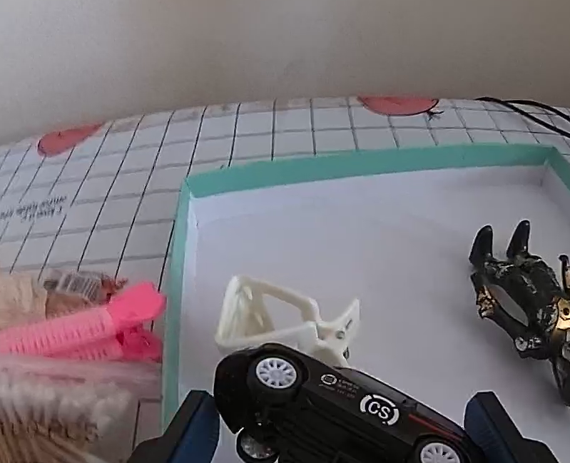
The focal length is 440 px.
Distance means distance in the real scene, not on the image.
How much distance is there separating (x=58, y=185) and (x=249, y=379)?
280mm

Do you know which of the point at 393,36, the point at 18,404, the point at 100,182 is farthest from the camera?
the point at 393,36

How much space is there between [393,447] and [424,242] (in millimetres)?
153

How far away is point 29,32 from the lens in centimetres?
35.8

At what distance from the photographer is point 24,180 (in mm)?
324

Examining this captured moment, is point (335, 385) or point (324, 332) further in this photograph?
point (324, 332)

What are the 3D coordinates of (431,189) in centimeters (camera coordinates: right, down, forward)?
(8.7, -2.6, 25.0)

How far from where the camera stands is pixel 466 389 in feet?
0.540

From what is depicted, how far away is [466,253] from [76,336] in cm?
19.2

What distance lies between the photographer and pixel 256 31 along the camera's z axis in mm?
370

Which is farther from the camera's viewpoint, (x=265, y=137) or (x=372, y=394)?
(x=265, y=137)

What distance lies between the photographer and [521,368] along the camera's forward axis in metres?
0.167

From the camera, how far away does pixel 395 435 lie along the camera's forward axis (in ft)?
0.282

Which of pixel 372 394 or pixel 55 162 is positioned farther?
pixel 55 162

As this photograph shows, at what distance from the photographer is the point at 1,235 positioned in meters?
0.277

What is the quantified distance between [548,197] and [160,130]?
0.290 meters

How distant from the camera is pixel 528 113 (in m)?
0.324

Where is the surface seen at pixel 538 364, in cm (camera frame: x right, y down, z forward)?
(11.3, 5.8, 16.6)

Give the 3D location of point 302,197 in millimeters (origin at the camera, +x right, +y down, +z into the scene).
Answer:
(10, -19, 250)

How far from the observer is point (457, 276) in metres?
0.207

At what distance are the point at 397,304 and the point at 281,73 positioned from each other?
277 millimetres

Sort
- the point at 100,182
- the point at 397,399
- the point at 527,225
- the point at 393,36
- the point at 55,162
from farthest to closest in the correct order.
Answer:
1. the point at 393,36
2. the point at 55,162
3. the point at 100,182
4. the point at 527,225
5. the point at 397,399

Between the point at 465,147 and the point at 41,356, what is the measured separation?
241 millimetres
